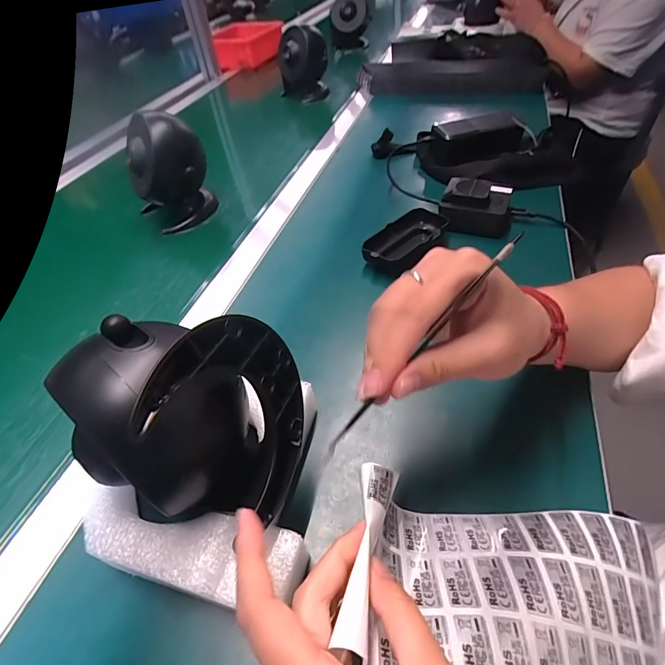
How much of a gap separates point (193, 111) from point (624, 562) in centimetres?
133.0

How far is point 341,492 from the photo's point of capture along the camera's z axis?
279 millimetres

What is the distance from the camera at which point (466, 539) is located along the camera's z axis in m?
0.242

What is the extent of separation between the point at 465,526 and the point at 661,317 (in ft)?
0.656

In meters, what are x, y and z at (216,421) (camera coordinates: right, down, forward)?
(-0.067, 0.051, 0.226)

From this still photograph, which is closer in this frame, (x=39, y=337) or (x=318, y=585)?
(x=318, y=585)

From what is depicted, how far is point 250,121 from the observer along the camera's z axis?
1098mm

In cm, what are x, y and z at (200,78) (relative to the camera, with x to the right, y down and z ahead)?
(-35.9, -69.1, 106.8)

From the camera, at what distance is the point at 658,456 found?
2.177 ft

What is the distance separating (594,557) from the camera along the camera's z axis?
9.09 inches

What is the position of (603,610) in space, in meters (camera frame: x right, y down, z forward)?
(0.147, 0.150, 0.212)

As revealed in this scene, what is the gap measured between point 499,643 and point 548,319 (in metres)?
0.168

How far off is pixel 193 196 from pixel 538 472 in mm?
536

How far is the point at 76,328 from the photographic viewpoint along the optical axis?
42.5cm

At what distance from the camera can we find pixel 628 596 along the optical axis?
0.224 m

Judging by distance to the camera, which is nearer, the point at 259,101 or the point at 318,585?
the point at 318,585

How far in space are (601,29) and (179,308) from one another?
48.84 inches

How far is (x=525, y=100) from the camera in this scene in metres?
0.796

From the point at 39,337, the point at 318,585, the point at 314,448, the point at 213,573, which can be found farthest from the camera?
the point at 39,337

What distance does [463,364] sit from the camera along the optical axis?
0.625ft

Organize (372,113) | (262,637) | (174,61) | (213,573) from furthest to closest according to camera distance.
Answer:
(174,61), (372,113), (213,573), (262,637)

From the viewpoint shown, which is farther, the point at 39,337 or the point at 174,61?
the point at 174,61

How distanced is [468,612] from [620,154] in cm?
133.1
